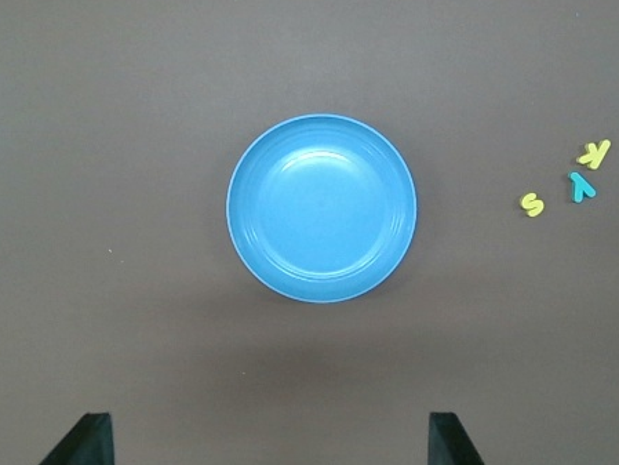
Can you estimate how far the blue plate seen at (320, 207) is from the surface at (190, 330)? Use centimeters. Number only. 20.0
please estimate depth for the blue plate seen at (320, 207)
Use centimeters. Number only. 56.7
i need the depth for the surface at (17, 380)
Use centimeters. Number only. 60.9
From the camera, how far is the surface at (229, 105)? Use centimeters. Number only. 56.3
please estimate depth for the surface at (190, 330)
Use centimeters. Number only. 59.7
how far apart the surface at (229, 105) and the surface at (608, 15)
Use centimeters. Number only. 40.4
